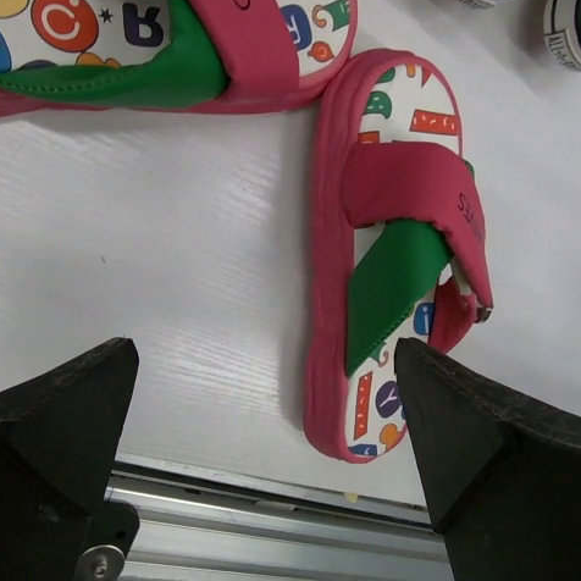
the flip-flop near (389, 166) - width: 96 mm
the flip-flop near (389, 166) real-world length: 243 mm
